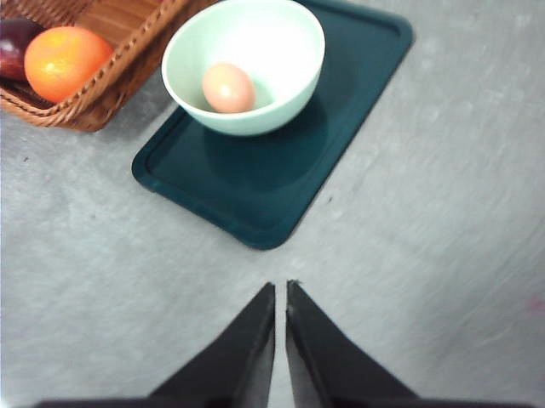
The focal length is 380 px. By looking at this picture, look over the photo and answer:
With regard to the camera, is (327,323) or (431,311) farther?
(431,311)

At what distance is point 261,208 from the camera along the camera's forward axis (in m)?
0.313

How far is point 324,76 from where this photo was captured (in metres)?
0.366

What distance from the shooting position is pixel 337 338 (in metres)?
0.087

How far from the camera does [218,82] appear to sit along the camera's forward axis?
31.7 centimetres

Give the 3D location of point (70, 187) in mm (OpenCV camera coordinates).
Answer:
(-192, -14, 355)

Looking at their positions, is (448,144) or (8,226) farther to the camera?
(8,226)

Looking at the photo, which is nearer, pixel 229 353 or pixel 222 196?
pixel 229 353

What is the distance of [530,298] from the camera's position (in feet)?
0.850

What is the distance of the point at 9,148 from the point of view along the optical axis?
0.387m

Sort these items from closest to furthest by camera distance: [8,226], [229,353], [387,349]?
[229,353] → [387,349] → [8,226]

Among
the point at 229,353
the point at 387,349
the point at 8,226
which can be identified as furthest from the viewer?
the point at 8,226

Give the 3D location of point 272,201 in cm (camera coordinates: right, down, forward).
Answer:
(-0.6, -0.1, 31.4)

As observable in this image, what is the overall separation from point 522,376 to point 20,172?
442 mm

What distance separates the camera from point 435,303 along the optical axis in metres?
0.266

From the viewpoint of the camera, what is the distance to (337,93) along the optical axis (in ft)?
1.162

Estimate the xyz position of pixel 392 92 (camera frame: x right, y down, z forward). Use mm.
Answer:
(102, -101, 351)

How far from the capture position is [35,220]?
0.344 metres

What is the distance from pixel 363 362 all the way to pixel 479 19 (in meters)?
0.402

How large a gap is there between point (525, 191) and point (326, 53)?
21.5 centimetres

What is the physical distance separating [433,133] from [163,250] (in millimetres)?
244

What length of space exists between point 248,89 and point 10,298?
0.846ft

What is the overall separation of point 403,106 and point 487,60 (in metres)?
0.090
